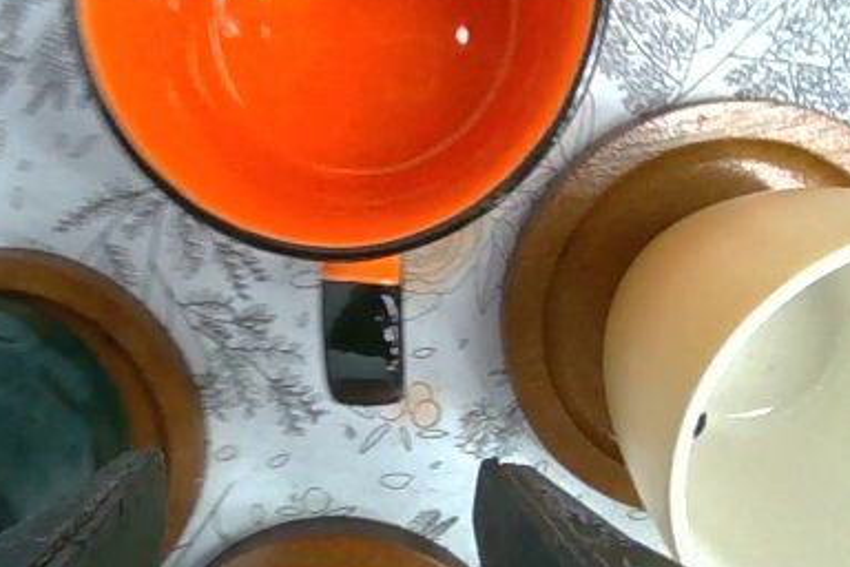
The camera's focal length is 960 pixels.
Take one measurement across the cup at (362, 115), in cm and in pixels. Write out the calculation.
Actual span ≈ 7.5 cm
Edge pixels: (107, 115), (567, 115)
Apparent span = 567 - 107 = 460 px
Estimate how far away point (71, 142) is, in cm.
25.3
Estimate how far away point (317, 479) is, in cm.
27.5
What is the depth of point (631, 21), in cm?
23.2
